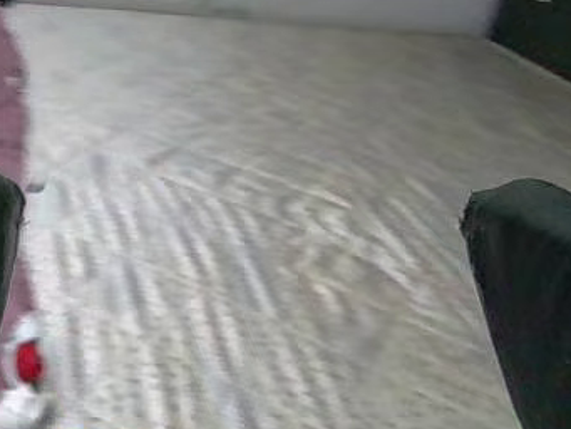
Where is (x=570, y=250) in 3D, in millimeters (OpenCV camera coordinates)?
(32, 4, 82)

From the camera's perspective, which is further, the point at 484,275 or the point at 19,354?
the point at 19,354

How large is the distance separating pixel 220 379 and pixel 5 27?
0.836 metres

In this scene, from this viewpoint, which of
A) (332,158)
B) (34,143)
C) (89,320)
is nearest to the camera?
(89,320)

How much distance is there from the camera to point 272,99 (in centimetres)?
122.5

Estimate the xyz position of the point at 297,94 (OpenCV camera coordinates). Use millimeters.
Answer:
(20, -223, 1268)

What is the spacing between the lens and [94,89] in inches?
42.93

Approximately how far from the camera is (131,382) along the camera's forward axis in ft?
1.956

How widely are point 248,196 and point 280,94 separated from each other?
39.4 cm

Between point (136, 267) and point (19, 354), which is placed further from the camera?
point (136, 267)

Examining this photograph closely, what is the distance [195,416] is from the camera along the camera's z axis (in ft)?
1.921

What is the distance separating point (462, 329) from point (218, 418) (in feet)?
1.061

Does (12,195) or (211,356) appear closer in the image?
(12,195)

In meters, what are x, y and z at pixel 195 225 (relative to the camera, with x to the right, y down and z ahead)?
(-0.110, 0.013, 0.825)

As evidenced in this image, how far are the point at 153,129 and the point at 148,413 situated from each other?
21.03 inches

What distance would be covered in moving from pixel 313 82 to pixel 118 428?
0.915 meters

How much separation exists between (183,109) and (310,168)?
0.238 meters

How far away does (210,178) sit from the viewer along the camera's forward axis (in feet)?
3.044

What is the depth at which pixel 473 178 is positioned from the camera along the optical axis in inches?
44.55

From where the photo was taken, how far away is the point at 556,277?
0.278ft

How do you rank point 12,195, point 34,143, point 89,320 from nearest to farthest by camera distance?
1. point 12,195
2. point 89,320
3. point 34,143

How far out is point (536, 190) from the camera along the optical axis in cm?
9.8

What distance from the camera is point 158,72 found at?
1.215 meters
